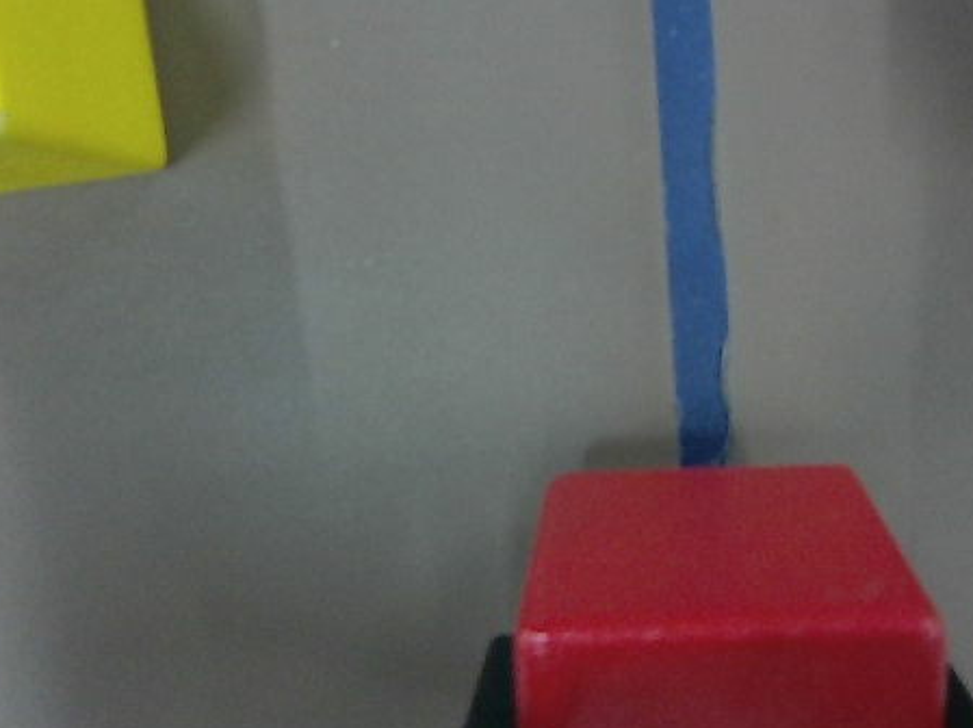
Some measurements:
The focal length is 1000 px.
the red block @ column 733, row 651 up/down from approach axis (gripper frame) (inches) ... 1.0 up
